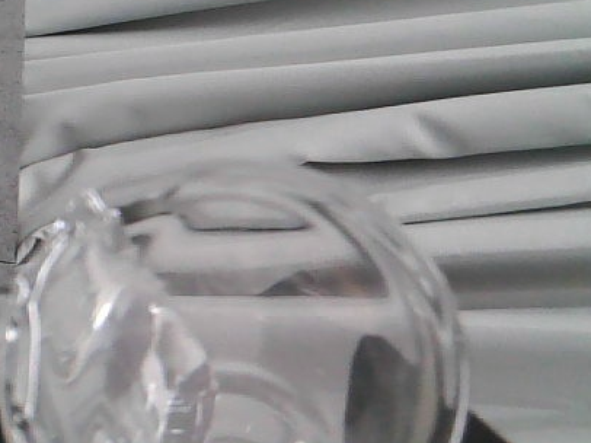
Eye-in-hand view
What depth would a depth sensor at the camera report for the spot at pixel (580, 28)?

587 mm.

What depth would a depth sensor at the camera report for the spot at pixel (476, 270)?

553 mm.

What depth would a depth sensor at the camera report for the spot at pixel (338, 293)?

148 mm.

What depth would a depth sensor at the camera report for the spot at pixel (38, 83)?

614 mm.

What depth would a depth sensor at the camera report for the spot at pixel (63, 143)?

612 mm.

